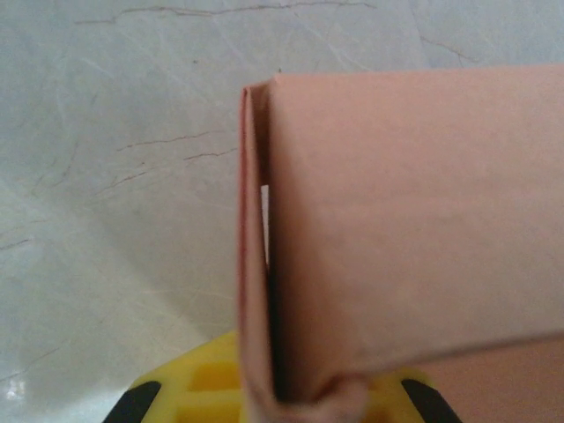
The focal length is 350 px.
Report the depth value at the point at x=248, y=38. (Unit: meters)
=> 0.082 meters
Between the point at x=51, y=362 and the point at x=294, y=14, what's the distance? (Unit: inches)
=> 4.0 inches
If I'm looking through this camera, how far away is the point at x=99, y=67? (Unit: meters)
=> 0.070 meters
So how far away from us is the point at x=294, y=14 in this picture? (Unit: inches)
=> 3.4 inches
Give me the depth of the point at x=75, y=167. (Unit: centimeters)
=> 7.3 centimeters
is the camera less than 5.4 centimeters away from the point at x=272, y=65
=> no
